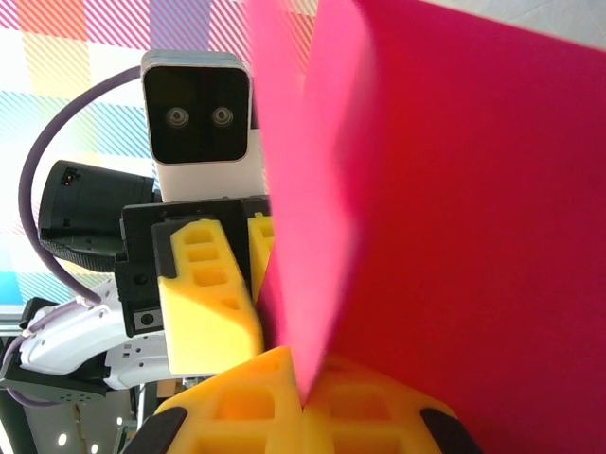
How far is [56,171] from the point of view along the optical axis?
8.76 inches

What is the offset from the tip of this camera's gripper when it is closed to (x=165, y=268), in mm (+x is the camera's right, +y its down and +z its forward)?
(-45, -22, 29)

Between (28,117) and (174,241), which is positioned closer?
(174,241)

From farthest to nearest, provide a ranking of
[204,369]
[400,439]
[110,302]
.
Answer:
[110,302] > [204,369] > [400,439]

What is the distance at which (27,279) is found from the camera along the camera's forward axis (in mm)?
686

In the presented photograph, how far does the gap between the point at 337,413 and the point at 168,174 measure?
0.135 m

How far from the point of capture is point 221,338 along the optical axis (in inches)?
4.42

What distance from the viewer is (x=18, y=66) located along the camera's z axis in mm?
534

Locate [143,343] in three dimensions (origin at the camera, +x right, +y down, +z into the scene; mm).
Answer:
(-188, 141, 450)

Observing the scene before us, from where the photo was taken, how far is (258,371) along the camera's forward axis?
7.7cm

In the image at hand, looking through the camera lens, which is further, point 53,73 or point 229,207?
point 53,73

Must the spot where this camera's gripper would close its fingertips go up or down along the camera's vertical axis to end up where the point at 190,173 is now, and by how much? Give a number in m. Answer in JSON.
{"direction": "up", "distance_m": 0.061}

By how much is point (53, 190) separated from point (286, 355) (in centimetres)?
20.0

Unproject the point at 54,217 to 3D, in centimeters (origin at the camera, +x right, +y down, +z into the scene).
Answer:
(-14.2, -0.6, 21.5)

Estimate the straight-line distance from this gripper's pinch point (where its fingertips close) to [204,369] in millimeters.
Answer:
43

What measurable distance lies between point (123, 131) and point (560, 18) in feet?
1.891

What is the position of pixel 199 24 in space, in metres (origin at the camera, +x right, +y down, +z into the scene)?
(-0.148, -0.305, 0.551)

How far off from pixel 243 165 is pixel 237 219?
2.8 cm

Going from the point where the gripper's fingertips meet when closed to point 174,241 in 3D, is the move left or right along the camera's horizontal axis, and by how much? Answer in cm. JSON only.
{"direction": "left", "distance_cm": 4.6}

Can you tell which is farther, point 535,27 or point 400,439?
point 535,27

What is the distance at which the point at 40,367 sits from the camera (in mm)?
379

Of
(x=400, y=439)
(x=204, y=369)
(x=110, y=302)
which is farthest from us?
(x=110, y=302)

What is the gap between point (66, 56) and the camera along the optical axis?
1.768 ft

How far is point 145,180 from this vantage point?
24.4cm

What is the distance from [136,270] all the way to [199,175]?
2.05 inches

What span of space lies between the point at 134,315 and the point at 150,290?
16 mm

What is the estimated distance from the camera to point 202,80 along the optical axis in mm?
150
